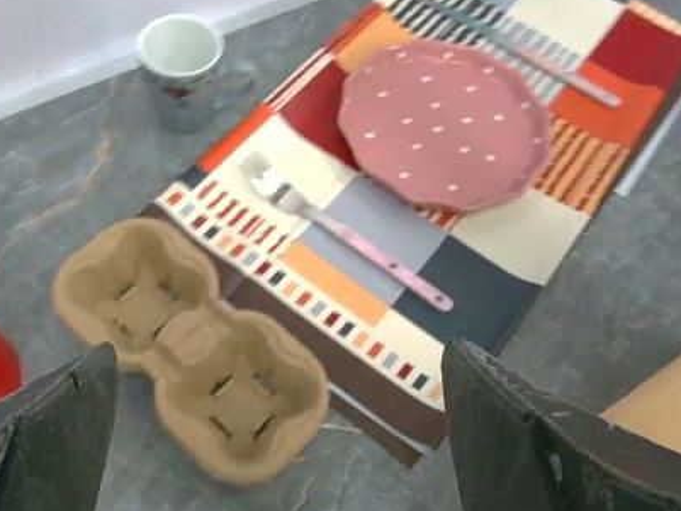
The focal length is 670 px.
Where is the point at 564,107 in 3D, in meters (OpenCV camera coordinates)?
(0.220, -0.145, 0.679)

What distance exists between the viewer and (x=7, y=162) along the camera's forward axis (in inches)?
22.32

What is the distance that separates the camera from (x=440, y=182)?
1.986 feet

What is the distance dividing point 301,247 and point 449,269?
0.126 metres

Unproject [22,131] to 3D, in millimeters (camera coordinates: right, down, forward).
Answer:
(-288, -113, 585)

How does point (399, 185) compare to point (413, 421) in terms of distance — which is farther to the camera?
point (399, 185)

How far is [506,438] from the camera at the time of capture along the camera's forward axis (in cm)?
10.9

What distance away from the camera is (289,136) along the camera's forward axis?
613 millimetres

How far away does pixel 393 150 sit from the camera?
0.615 meters

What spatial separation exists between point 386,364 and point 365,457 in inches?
2.94

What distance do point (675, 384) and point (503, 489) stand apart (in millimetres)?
240

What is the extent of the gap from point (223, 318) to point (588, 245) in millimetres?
335

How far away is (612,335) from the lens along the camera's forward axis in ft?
1.855

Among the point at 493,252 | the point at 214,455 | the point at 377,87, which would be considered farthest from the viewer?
the point at 377,87

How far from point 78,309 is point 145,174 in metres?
0.167

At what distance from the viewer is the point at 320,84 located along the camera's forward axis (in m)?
0.643

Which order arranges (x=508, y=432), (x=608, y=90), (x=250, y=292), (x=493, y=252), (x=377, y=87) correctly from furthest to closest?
(x=608, y=90)
(x=377, y=87)
(x=493, y=252)
(x=250, y=292)
(x=508, y=432)

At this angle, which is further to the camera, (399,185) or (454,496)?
(399,185)

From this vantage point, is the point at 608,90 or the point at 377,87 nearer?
the point at 377,87

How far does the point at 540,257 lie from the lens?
23.21 inches

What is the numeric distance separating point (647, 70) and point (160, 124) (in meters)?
0.499

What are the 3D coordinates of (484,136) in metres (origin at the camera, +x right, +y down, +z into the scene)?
(0.133, -0.111, 0.637)

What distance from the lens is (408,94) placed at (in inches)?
25.56
